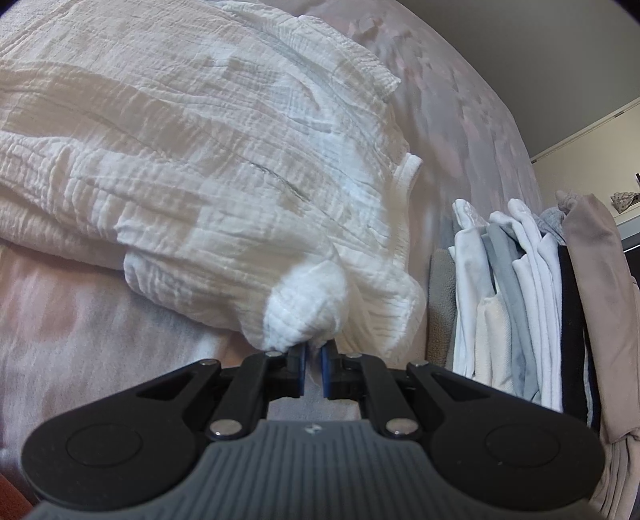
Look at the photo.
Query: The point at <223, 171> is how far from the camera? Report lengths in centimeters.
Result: 18.8 cm
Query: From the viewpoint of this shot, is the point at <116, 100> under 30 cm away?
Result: yes
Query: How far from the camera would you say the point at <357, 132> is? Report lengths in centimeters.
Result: 22.5 cm
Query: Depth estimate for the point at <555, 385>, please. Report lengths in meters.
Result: 0.131 m
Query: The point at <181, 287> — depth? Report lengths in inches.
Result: 4.8 in
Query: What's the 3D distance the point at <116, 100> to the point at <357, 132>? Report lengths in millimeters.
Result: 186 mm
